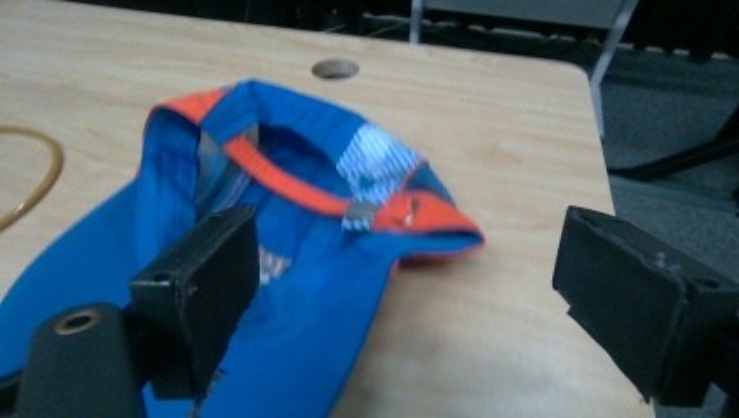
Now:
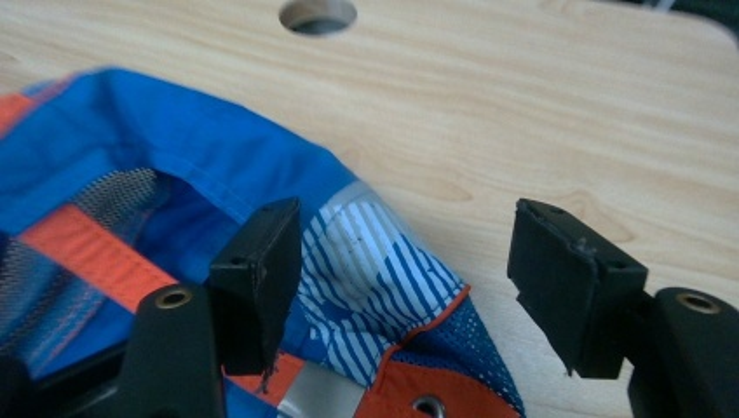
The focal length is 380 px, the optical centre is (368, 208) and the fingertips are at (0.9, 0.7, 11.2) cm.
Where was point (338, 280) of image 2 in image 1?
[367, 163]
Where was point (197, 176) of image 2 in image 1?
[295, 125]
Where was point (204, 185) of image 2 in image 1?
[299, 128]
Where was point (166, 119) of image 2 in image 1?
[280, 100]
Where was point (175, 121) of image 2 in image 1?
[284, 101]
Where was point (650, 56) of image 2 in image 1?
[536, 82]
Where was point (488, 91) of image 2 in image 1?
[441, 102]
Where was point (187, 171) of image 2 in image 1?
[290, 123]
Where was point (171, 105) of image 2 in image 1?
[282, 94]
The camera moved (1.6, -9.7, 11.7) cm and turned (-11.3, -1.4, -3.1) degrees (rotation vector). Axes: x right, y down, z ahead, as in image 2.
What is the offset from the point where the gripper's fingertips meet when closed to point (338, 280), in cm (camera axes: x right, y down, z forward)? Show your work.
In image 1: (367, 163)
Lens distortion: small
Corrected for the turn = (367, 163) rotated by (11.3, 1.4, 3.1) degrees = (381, 84)
Shift in y = 84 - 280 = -196 px
Pixels from centre = 84 - 208 = -124 px
Depth = (focal length * move down - pixels from centre * move ahead) / shift = (380 * (-9.7) - (-124) * 11.7) / (-196) = (-3686 - (-1450.8)) / (-196) = -2235.2 / (-196) = 11.4 cm
Right of the camera = (x - centre x) * depth / focal length = (338 - 368) * 11.4 / 380 = -0.9 cm
Down from the camera = (y - centre y) * depth / focal length = (280 - 208) * 11.4 / 380 = 2.2 cm
From the fingertips = (right, down, depth) - fingertips = (-0.9, 2.2, 11.4) - (0.9, 0.7, 11.2) = (-1.8, 1.5, 0.2) cm
Between the fingers? maybe
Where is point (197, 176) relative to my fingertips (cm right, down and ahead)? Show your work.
In image 1: (295, 125)
Lens distortion: small
Corrected for the turn = (295, 125) rotated by (11.3, 1.4, 3.1) degrees = (307, 38)
Shift in y = 38 - 176 = -138 px
Pixels from centre = 38 - 208 = -170 px
Depth = (focal length * move down - pixels from centre * move ahead) / shift = (380 * (-9.7) - (-170) * 11.7) / (-138) = (-3686 - (-1989)) / (-138) = -1697 / (-138) = 12.3 cm
Right of the camera = (x - centre x) * depth / focal length = (197 - 368) * 12.3 / 380 = -5.5 cm
Down from the camera = (y - centre y) * depth / focal length = (176 - 208) * 12.3 / 380 = -1.0 cm
From the fingertips = (right, down, depth) - fingertips = (-5.5, -1.0, 12.3) - (0.9, 0.7, 11.2) = (-6.4, -1.7, 1.1) cm
Between the fingers? no
